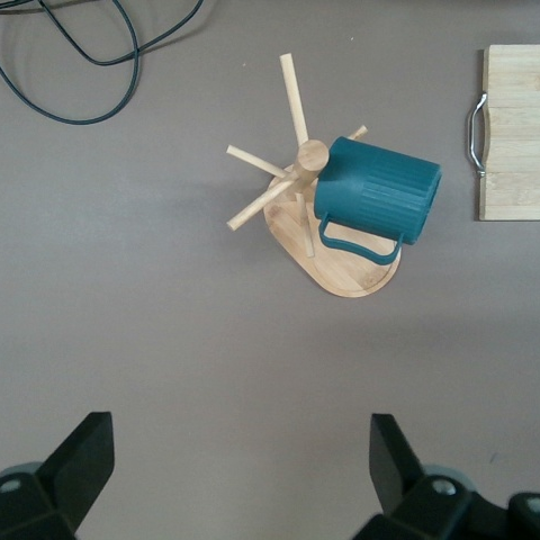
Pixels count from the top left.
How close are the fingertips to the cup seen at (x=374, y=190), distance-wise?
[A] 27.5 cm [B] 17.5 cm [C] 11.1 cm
[A] 27.5 cm

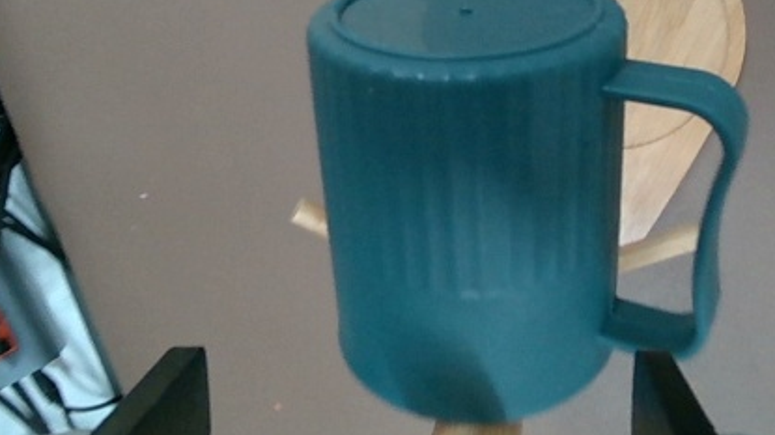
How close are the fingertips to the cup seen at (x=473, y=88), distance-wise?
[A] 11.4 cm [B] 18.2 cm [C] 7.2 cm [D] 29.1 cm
[C] 7.2 cm

